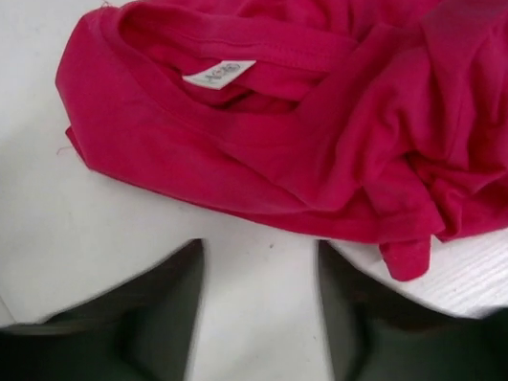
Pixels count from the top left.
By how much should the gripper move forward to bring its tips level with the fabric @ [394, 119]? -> about 6.7 cm
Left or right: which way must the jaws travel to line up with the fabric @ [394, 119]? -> right
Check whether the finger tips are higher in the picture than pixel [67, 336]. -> yes
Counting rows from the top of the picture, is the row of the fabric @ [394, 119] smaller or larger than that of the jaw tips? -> smaller
